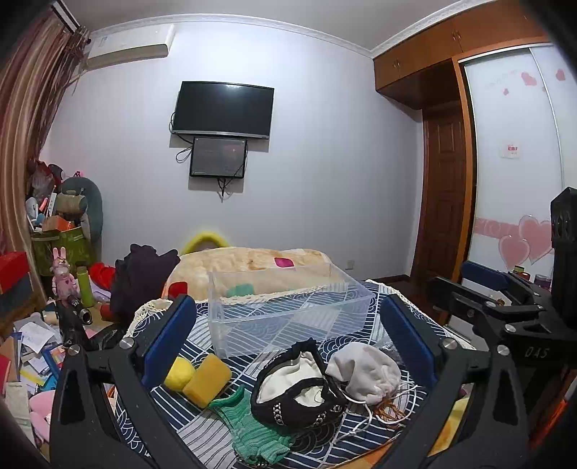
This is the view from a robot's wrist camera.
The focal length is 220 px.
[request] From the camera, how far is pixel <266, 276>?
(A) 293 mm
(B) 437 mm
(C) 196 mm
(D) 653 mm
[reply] (B) 437 mm
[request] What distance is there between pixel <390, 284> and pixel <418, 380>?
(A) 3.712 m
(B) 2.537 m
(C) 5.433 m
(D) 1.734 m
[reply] (B) 2.537 m
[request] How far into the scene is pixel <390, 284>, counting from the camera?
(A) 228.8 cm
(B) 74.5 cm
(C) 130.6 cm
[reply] (A) 228.8 cm
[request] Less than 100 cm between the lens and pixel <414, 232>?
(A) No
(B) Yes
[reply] (A) No
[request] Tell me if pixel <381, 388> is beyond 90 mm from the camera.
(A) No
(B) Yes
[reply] (B) Yes
